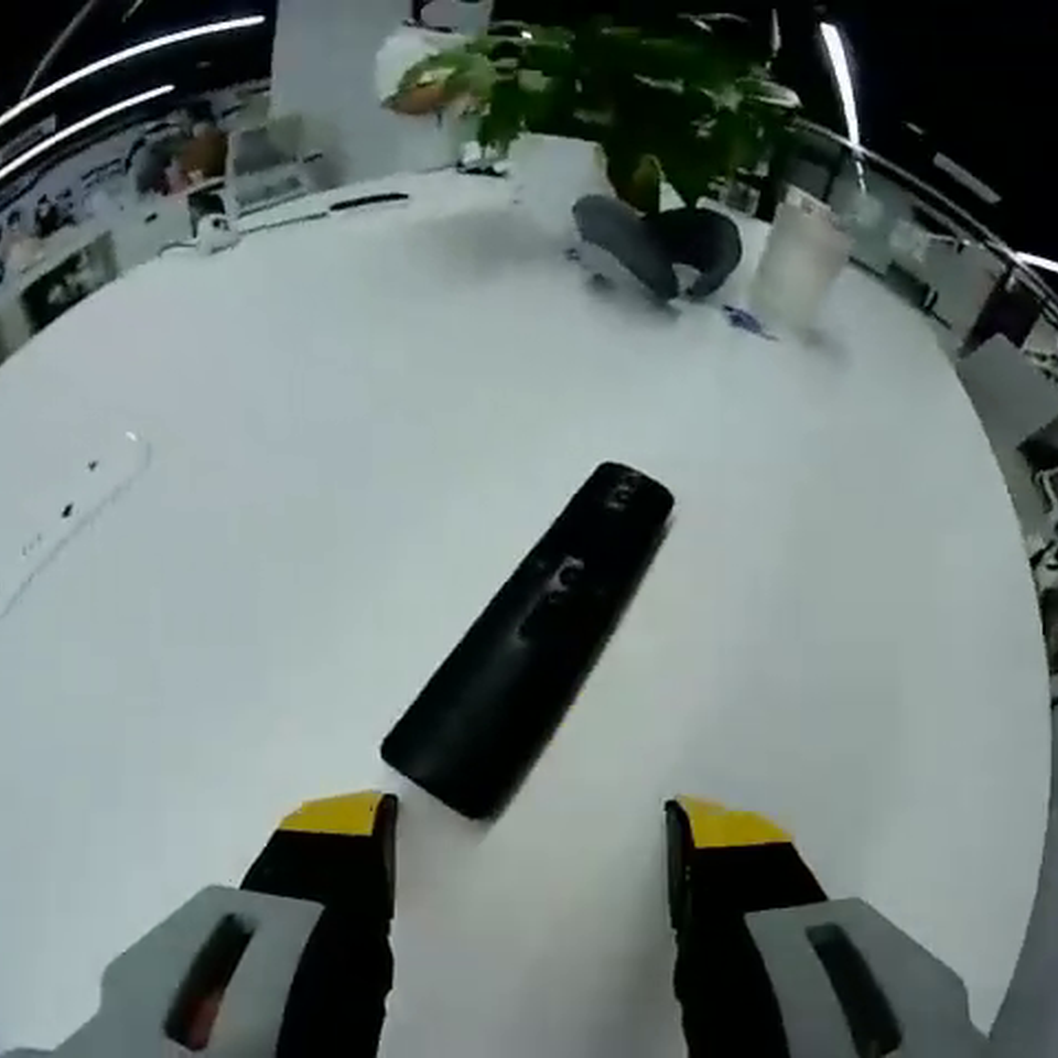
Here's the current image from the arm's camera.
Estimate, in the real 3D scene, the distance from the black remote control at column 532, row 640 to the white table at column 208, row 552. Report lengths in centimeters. 14.3
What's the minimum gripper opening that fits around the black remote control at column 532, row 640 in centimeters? 4.2
